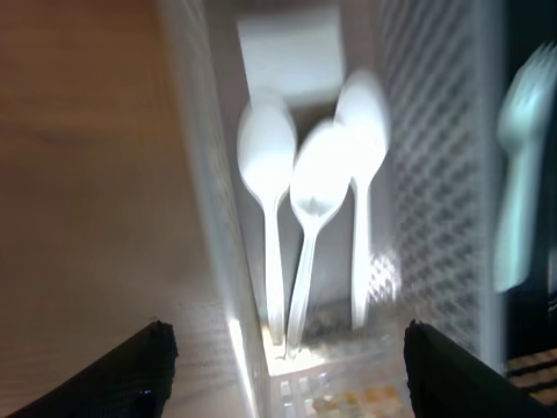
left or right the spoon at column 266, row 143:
left
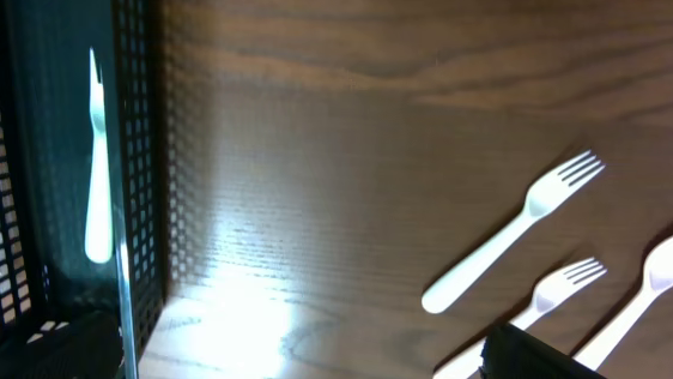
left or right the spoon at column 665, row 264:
right
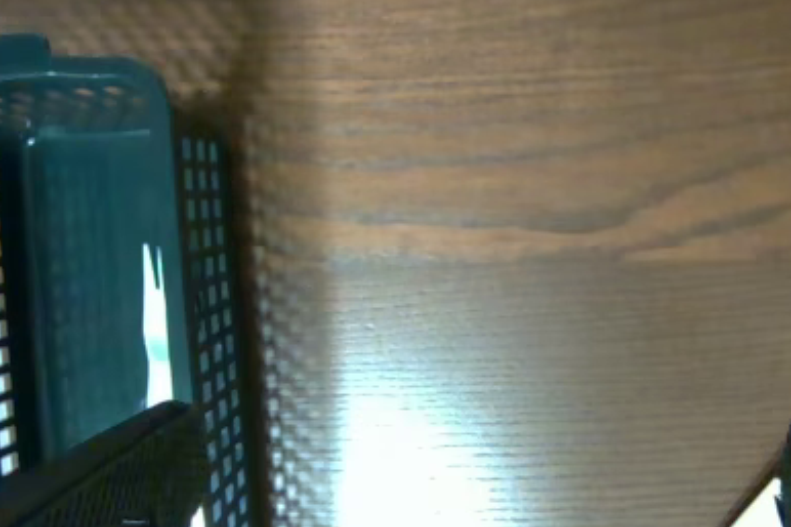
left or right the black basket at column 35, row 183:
left
